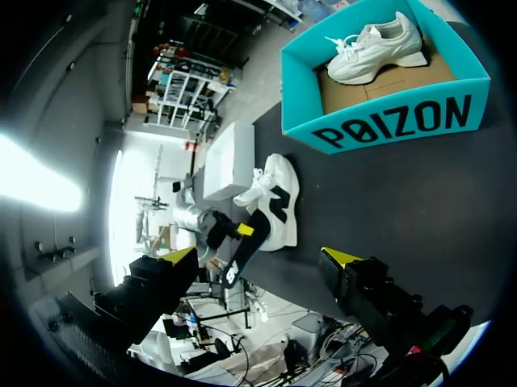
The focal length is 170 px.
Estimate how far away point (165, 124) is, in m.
4.275
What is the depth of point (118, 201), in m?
3.424
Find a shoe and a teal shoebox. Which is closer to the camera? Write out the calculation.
Shoe: pixel (273, 193), depth: about 46.3 cm
Teal shoebox: pixel (396, 112), depth: about 16.9 cm
Depths: 16.9 < 46.3
Answer: teal shoebox
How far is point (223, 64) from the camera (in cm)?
278.6
